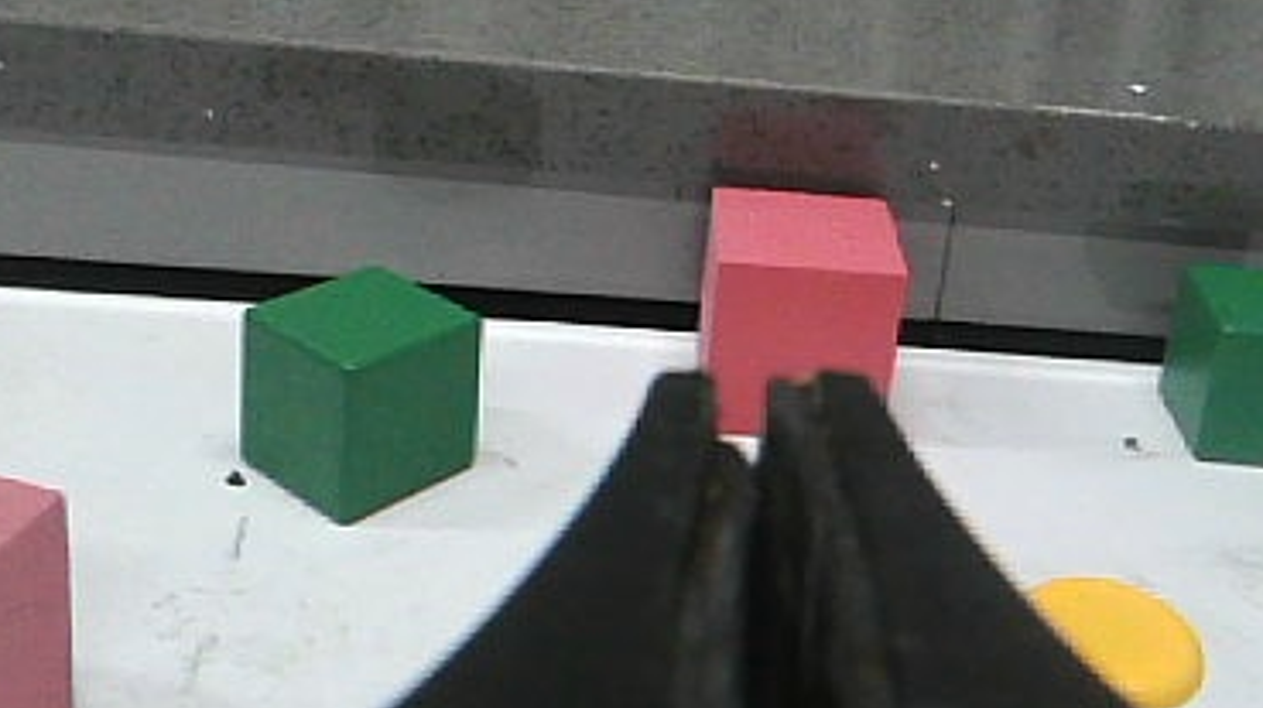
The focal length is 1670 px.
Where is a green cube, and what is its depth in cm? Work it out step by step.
Pixel: (361, 360)
Opposite edges: (356, 518), (364, 272)
Size in pixels = sqrt((364 - 356)^2 + (518 - 272)^2) = 246 px
Physical size ≈ 7.1 cm
Distance = focal length * physical size / size in pixels = 1670 * 7.1 / 246 = 48.2 cm
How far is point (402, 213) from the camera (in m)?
0.57
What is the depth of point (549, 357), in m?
0.56
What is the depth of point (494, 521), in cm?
46.7
